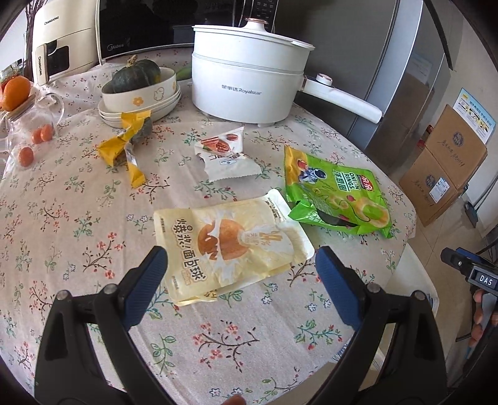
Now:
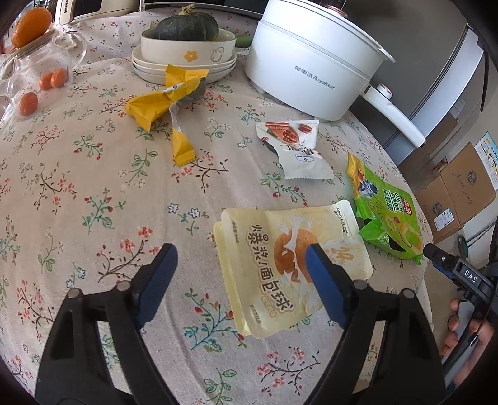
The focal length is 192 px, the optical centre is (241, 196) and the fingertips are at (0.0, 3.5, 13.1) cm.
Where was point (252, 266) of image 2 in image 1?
[176, 249]
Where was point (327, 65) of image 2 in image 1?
[247, 76]
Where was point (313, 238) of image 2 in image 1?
[237, 225]
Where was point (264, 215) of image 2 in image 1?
[190, 211]
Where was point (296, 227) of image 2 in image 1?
[219, 218]
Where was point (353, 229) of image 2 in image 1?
[286, 214]
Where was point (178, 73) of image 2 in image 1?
[130, 117]
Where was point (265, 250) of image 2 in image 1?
[188, 237]
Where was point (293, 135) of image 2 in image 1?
[224, 145]
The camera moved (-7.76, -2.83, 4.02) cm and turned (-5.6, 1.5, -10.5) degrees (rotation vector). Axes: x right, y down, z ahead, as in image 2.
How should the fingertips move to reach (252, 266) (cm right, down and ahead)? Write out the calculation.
Same point in image 1: (176, 249)
Lens distortion: too large to triangulate
Estimated depth ≈ 12.6 cm
Right of the camera ≈ 0.8 cm
Down from the camera ≈ 4.8 cm
Offset = (right, down, depth) - fingertips = (0.8, 4.8, 12.6) - (0.0, 3.5, 13.1) = (0.8, 1.3, -0.5) cm
If I closed now, would that point be between the fingertips? maybe
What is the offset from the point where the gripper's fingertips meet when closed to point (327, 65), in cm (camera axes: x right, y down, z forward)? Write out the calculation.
Same point in image 1: (247, 76)
Lens distortion: too large to triangulate
Estimated depth ≈ 19.8 cm
Right of the camera ≈ 11.9 cm
Down from the camera ≈ -17.8 cm
Offset = (right, down, depth) - fingertips = (11.9, -17.8, 19.8) - (0.0, 3.5, 13.1) = (11.9, -21.3, 6.7) cm
If I closed now, would that point be between the fingertips? no
